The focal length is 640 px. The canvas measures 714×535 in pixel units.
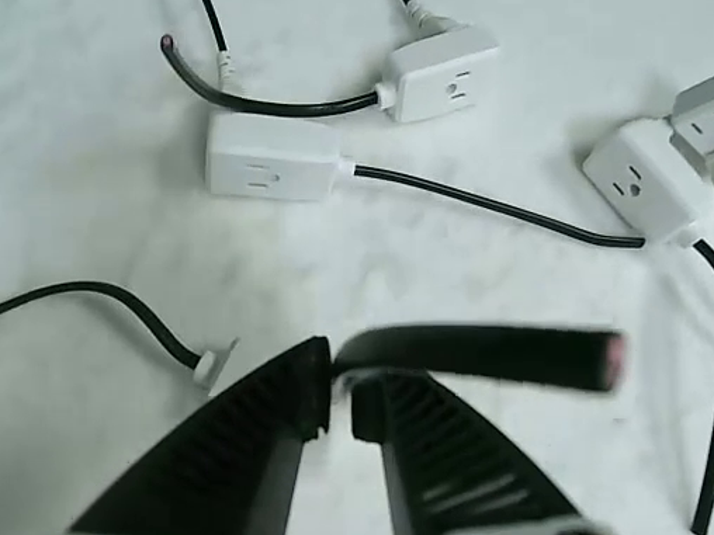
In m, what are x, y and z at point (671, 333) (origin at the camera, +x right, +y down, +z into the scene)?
(0.127, 0.027, 0.260)

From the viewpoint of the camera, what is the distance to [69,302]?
22.8 cm

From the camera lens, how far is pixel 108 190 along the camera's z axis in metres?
0.246

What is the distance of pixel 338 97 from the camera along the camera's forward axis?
0.916ft

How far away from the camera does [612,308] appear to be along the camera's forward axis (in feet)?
0.852

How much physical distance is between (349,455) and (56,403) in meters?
0.100

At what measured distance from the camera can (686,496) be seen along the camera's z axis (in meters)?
0.237

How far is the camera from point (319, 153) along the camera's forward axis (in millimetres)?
245

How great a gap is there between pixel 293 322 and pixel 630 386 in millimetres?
132

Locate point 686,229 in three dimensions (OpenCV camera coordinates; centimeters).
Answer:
(13.4, -1.5, 26.0)

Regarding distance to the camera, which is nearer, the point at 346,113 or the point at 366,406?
the point at 366,406

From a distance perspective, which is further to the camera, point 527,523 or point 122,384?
point 122,384

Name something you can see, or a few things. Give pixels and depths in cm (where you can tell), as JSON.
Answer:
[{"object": "black cable", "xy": [478, 348]}, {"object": "small white plug", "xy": [212, 367], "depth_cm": 22.6}]

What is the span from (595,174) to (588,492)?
5.12 inches

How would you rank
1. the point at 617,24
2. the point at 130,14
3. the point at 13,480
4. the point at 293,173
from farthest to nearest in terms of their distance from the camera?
the point at 617,24 → the point at 130,14 → the point at 293,173 → the point at 13,480

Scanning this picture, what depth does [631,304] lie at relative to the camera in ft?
0.859

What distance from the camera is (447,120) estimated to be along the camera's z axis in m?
0.280

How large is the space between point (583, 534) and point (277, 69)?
243mm
